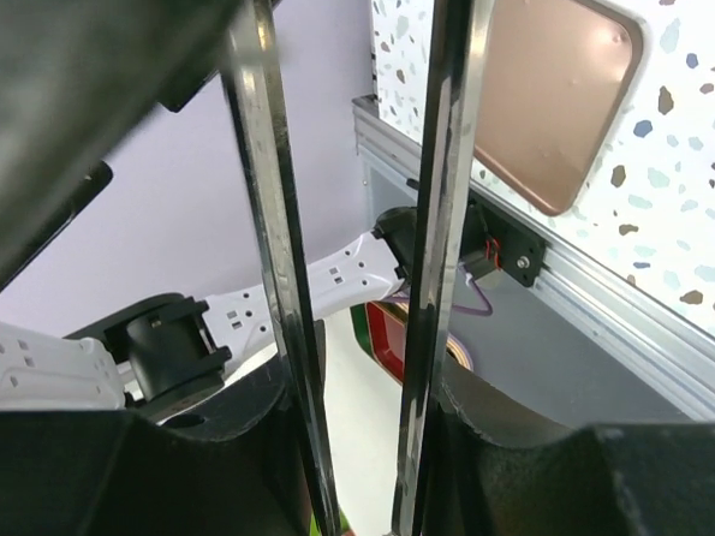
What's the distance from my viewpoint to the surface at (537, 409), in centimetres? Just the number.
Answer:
63.0
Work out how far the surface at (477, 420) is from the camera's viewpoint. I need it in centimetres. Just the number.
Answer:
7.1
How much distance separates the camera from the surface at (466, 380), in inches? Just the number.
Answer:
3.7
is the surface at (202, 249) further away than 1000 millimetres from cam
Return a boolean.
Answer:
false
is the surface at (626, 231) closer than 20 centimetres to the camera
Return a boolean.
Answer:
false
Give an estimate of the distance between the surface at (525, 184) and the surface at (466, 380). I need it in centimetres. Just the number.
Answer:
42.9
